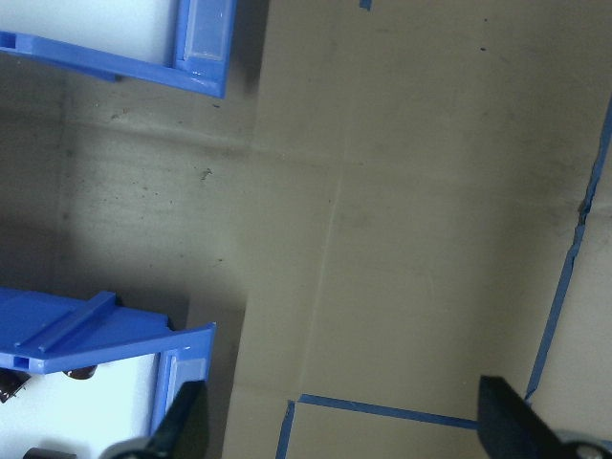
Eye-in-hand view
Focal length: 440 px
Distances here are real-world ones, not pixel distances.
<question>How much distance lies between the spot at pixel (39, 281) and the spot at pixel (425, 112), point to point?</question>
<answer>approx. 39.8 centimeters</answer>
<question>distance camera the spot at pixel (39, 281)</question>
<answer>approx. 42.7 centimeters</answer>
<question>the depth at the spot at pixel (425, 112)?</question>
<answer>approx. 39.7 centimeters</answer>
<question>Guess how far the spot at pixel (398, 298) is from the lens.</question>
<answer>approx. 43.0 centimeters</answer>
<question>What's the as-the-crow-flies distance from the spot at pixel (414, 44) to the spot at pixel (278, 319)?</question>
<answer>approx. 28.3 centimeters</answer>
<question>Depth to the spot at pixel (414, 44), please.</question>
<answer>approx. 38.6 centimeters</answer>
